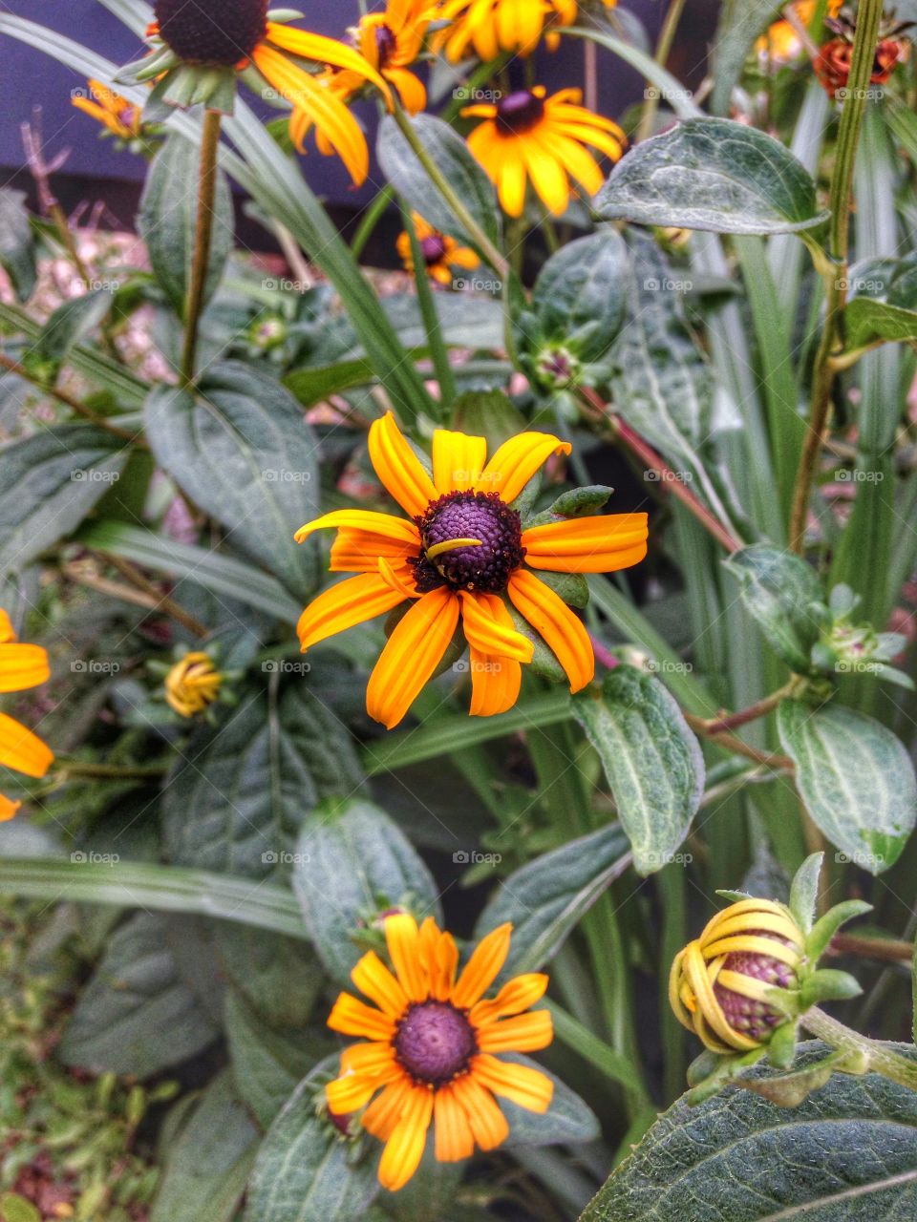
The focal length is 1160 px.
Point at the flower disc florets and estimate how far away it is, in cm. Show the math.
Location: (472, 541)
Endpoints: (415, 562), (521, 527)
Span in pixels = √((521 - 415)² + (562 - 527)²) = 112 px
Real span ≈ 1.8 cm
Depth = focal length × real span / span in pixels = 1160 × 1.8 / 112 = 18.6 cm
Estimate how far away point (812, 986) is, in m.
0.169
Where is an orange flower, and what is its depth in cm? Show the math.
Location: (462, 567)
Endpoints: (304, 611), (646, 523)
Span in pixels = √((646 - 304)² + (611 - 523)²) = 353 px
Real span ≈ 5.7 cm
Depth = focal length × real span / span in pixels = 1160 × 5.7 / 353 = 18.7 cm
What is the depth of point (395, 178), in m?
0.277
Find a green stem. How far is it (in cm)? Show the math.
Location: (202, 240)
Endpoints: (187, 384), (214, 110)
Span in pixels = √((214 - 187)² + (384 - 110)²) = 275 px
Real span ≈ 6.2 cm
Depth = focal length × real span / span in pixels = 1160 × 6.2 / 275 = 26.2 cm
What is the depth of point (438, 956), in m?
0.243
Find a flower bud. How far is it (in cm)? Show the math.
Location: (737, 976)
Endpoints: (703, 1042), (777, 903)
Span in pixels = √((777 - 703)² + (1042 - 903)²) = 157 px
Real span ≈ 2.3 cm
Depth = focal length × real span / span in pixels = 1160 × 2.3 / 157 = 17.0 cm
